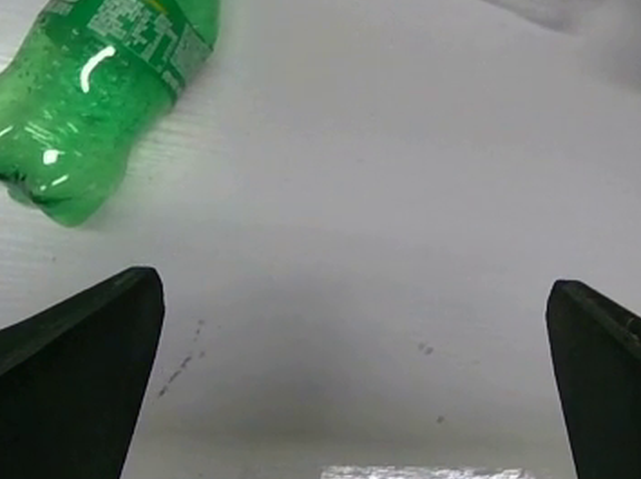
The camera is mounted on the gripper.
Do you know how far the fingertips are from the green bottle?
Around 0.166 m to the green bottle.
